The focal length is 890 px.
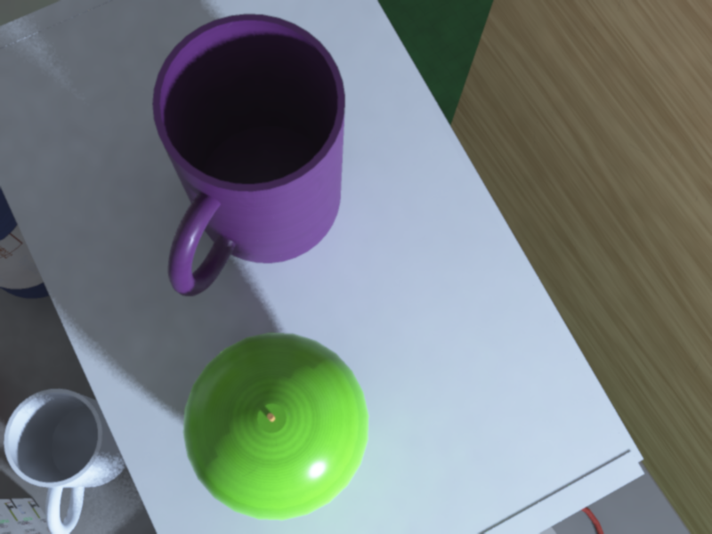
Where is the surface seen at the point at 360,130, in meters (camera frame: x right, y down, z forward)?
(0.002, -0.073, 0.474)

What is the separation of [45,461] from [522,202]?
73.6cm

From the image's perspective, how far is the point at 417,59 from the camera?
1.81 metres

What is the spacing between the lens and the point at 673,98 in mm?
772

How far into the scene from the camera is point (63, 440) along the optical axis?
745 millimetres

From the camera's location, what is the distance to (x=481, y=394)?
44.2 cm

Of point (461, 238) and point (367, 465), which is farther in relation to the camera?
point (461, 238)

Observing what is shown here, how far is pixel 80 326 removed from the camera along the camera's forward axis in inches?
17.46

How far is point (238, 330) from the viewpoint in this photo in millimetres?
446

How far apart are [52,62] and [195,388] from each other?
0.690 feet

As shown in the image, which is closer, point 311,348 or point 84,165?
point 311,348

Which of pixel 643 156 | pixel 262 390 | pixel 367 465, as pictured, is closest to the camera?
pixel 262 390

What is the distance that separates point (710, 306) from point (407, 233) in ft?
1.85

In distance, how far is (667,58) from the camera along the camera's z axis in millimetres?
749

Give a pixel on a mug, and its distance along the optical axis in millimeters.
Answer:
(61, 449), 743 millimeters

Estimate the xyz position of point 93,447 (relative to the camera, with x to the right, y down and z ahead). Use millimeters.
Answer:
(-221, 152, 744)

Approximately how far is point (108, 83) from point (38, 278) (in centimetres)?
30.2

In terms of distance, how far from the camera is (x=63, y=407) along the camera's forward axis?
723 mm
